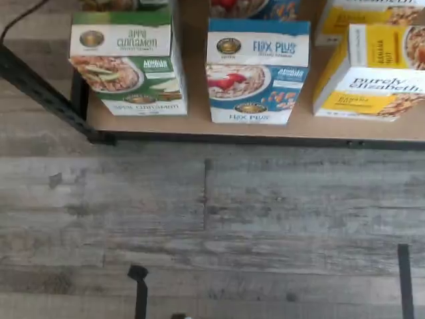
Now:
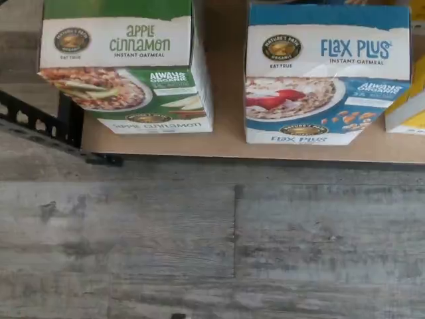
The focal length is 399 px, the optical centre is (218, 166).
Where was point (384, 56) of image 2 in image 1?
[292, 52]
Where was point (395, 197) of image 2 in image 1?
[326, 168]
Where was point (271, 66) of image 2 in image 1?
[222, 57]
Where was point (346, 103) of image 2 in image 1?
[273, 85]
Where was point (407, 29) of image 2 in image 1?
[307, 35]
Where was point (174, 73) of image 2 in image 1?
[159, 61]
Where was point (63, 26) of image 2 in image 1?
[86, 29]
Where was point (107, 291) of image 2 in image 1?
[103, 242]
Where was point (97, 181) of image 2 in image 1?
[96, 156]
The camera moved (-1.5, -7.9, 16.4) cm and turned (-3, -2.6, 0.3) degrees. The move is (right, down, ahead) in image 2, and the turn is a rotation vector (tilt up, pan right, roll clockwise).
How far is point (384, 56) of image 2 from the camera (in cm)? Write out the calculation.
In image 1: (292, 52)
Lens distortion: small
With the camera's turn undone = (292, 52) rotated by (3, 2.6, -0.3) degrees = (312, 27)
Parallax in x = 312 - 384 = -72 px
Pixels from centre = 312 - 218 = 94 px
Depth = (focal length · move right - pixels from centre · move ahead) / parallax = (399 · (-1.5) - 94 · 16.4) / (-72) = (-598.5 - 1541.6) / (-72) = -2140.1 / (-72) = 29.7 cm
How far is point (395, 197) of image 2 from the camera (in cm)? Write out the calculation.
In image 1: (326, 168)
Lens distortion: small
With the camera's turn undone = (326, 168) rotated by (3, 2.6, -0.3) degrees = (346, 146)
Parallax in y = 146 - 197 = -51 px
Pixels from centre = 146 - 166 = -20 px
Depth = (focal length · move down - pixels from centre · move ahead) / parallax = (399 · (-7.9) - (-20) · 16.4) / (-51) = (-3152.1 - (-328)) / (-51) = -2824.1 / (-51) = 55.4 cm
